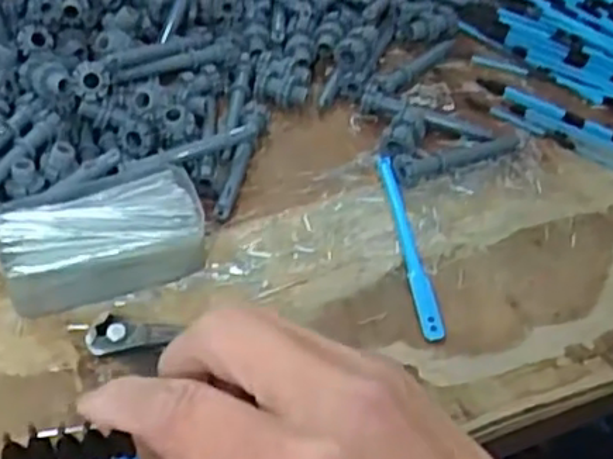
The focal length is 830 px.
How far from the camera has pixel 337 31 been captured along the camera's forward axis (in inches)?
25.46

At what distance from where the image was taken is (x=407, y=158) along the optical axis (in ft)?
1.84

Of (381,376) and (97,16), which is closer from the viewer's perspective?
(381,376)

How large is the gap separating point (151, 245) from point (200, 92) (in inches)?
6.16

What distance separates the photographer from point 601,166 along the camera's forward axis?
0.59m

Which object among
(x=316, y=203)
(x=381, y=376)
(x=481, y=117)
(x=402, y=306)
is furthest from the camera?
(x=481, y=117)

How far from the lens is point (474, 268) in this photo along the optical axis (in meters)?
0.53

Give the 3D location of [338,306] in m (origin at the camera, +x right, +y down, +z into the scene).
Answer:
(0.019, 0.046, 0.496)

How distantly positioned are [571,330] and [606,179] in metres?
0.14

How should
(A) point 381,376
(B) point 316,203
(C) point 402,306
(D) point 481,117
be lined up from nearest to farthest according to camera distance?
(A) point 381,376
(C) point 402,306
(B) point 316,203
(D) point 481,117

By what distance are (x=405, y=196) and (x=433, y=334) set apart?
0.358 ft

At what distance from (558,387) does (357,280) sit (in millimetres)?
131

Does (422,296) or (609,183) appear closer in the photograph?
(422,296)

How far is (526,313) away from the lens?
502mm

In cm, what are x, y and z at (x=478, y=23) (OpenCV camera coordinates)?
(13.5, -16.3, 65.9)

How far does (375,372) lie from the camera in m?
0.24

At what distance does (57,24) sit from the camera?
1.899 feet

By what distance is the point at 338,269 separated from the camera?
20.26 inches

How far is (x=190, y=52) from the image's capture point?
60.2 cm

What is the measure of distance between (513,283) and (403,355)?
0.09m

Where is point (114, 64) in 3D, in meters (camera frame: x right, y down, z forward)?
(-0.131, -0.113, 0.561)

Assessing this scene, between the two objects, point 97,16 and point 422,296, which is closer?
point 422,296

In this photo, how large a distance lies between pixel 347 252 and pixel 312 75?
172 mm
